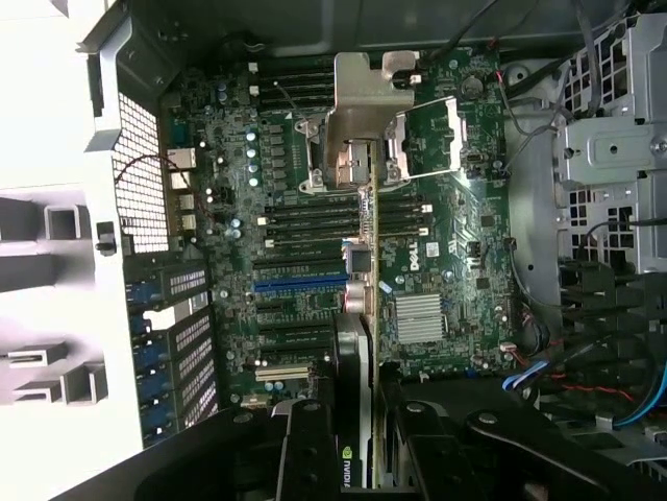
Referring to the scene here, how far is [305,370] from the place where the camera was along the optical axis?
375 mm

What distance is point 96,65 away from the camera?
0.24 m

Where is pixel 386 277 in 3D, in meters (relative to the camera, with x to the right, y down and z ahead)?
(0.050, 0.020, 0.384)

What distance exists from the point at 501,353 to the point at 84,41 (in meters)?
0.40

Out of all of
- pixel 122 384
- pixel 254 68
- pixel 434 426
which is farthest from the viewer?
pixel 254 68

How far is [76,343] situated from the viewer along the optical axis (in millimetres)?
399

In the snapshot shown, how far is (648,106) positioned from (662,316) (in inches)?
6.25

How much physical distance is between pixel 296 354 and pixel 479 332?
0.17m

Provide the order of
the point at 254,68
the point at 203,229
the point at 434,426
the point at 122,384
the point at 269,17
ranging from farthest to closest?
the point at 203,229
the point at 254,68
the point at 269,17
the point at 122,384
the point at 434,426

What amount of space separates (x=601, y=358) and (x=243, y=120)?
0.36m

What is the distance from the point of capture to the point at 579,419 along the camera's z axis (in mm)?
328

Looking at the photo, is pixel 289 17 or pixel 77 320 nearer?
pixel 289 17

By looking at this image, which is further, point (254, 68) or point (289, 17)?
point (254, 68)

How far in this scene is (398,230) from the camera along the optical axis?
380 mm

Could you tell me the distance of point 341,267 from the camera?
1.250 ft

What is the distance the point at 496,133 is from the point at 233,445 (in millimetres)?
372

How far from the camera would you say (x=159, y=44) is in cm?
28.5

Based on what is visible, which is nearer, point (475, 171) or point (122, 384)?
point (122, 384)

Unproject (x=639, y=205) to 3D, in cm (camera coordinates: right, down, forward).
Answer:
(23.4, -3.8, 30.9)

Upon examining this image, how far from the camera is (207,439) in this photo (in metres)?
0.09

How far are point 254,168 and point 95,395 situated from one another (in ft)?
0.81

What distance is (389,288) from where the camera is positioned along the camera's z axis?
0.39 metres

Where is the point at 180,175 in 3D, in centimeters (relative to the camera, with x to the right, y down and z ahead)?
(-12.9, -6.8, 34.9)
